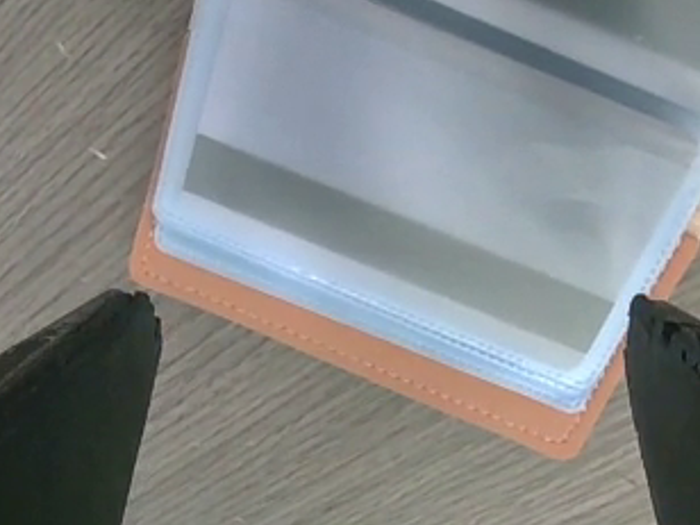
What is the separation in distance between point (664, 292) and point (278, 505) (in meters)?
0.112

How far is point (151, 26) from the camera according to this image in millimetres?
172

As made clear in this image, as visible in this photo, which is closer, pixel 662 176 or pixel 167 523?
pixel 662 176

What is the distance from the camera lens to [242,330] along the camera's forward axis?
0.203 meters

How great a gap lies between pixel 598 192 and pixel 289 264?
0.063 metres

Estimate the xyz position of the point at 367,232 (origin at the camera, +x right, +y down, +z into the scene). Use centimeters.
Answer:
(0.3, -0.6, 17.4)

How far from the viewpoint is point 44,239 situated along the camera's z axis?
0.204 metres

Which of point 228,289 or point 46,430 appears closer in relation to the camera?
point 46,430

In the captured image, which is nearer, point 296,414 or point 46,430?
point 46,430

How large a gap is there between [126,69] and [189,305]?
5.5 cm

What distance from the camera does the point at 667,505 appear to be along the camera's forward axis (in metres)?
0.126

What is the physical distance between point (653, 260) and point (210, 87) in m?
0.090

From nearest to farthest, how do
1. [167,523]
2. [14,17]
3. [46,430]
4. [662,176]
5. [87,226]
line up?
[46,430], [662,176], [14,17], [87,226], [167,523]

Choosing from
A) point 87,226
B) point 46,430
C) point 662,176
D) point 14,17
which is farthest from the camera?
point 87,226

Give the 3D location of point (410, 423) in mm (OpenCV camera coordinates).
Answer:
(14, 37, 206)

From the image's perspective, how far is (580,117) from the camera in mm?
154

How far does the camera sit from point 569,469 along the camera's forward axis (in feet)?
0.664

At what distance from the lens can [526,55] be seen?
0.150 m

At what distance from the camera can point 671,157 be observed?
6.11 inches

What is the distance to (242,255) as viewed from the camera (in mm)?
183

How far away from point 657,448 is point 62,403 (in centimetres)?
8.2

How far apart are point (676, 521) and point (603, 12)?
0.263 feet

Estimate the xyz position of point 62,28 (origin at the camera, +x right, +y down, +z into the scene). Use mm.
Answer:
(-56, -46, 176)
